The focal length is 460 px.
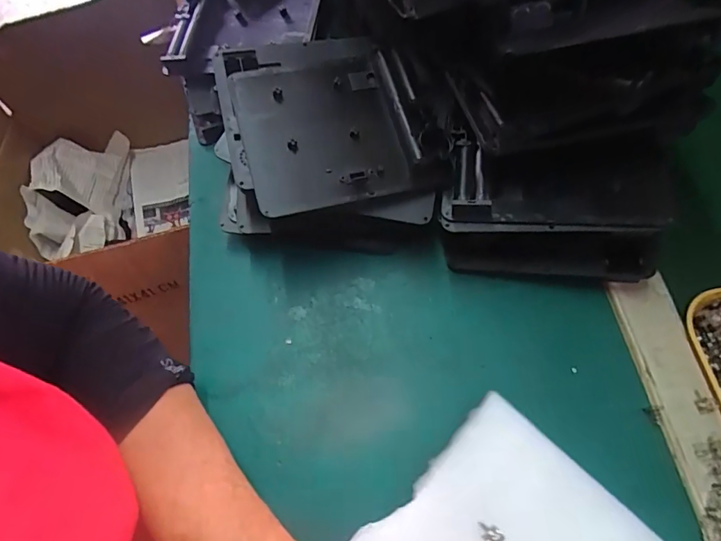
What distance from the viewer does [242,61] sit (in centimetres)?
31.5

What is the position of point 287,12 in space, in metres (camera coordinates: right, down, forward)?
(-0.064, -0.225, 0.402)

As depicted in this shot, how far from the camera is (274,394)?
317 mm

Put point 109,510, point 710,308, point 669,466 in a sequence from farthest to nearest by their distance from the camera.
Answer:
point 710,308
point 669,466
point 109,510

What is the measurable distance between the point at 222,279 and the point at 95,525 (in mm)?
178

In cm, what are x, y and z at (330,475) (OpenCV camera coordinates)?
(-1.9, 13.0, 29.4)

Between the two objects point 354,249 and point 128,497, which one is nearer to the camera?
point 128,497

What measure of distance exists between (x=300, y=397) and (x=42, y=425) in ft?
0.498

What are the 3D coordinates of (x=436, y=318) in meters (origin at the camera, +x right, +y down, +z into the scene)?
(0.054, 0.034, 0.335)

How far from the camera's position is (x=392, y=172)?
1.007ft

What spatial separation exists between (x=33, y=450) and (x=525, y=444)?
261 millimetres

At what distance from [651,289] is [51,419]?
37.1cm

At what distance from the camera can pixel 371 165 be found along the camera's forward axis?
30.5cm

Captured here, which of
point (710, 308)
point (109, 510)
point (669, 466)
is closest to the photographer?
point (109, 510)

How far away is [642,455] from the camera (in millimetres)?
299

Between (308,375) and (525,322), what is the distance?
156 mm

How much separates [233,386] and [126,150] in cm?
82.9

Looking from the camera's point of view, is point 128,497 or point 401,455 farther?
point 401,455

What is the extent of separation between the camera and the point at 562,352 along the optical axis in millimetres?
322

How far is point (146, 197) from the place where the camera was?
3.140 feet

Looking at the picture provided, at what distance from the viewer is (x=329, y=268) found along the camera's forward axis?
0.358 meters

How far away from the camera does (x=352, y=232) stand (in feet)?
1.111

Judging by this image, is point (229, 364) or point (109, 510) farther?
point (229, 364)
